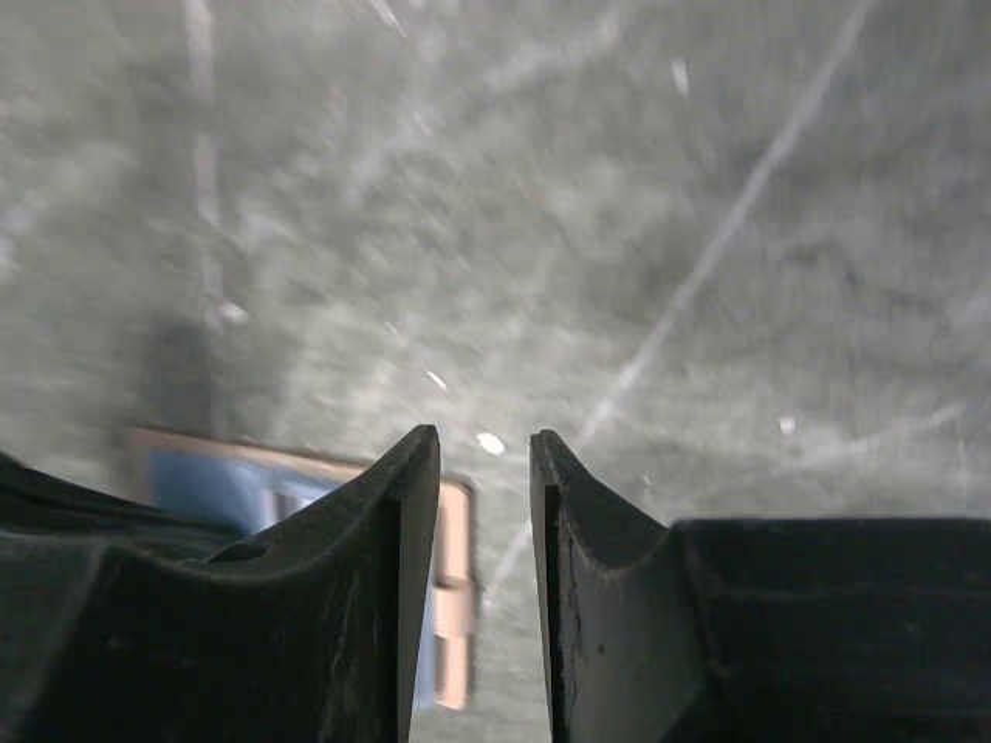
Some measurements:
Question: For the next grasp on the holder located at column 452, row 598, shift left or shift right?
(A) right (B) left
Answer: B

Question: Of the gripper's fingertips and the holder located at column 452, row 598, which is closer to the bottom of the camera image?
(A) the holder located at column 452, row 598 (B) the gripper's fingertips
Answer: A

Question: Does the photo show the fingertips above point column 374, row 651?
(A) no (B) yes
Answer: B

